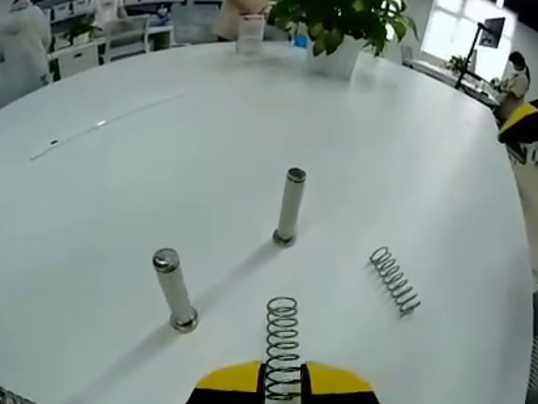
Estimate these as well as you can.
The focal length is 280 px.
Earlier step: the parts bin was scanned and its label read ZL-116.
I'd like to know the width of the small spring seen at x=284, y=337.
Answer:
1.8 cm
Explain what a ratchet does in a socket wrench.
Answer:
A ratchet lets the wrench turn a fastener in one direction while the handle swings back freely in the other.
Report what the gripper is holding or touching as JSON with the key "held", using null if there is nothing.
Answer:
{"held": "spring"}
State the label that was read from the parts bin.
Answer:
The parts bin's label read ZL-116.
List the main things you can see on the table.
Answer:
springs, metal pins, potted plant, clear cup
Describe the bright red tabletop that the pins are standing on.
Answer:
The tabletop isn't red; it is white.
